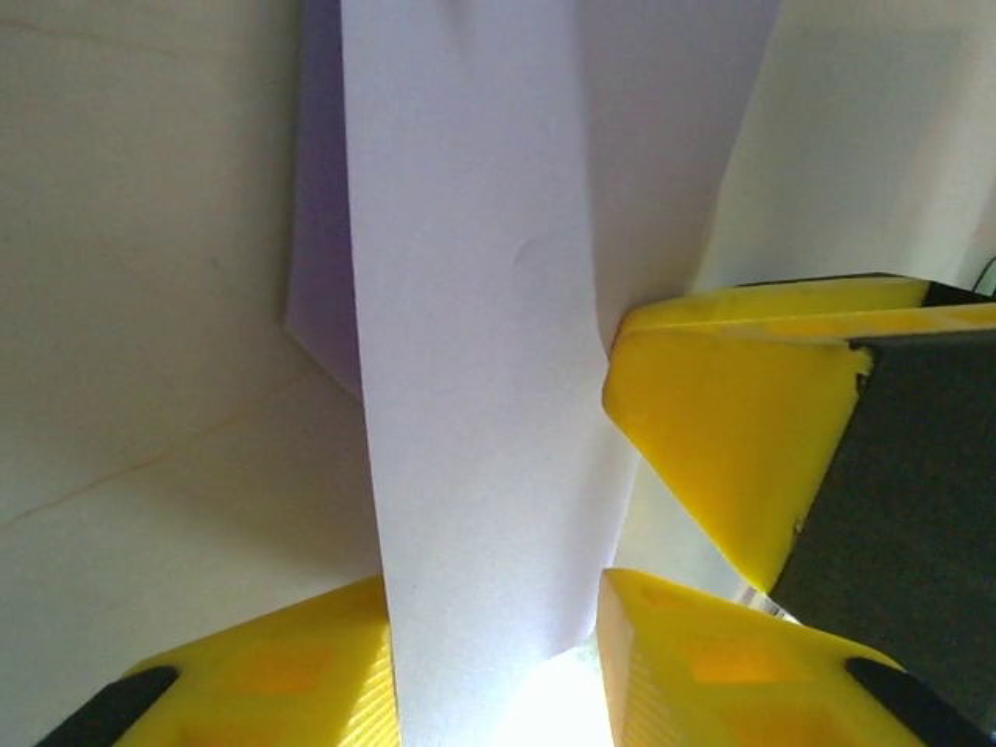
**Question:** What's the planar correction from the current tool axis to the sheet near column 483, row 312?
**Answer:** left: 0.2 inches and up: 1.5 inches

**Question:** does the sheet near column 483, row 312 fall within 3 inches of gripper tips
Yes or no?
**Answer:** yes

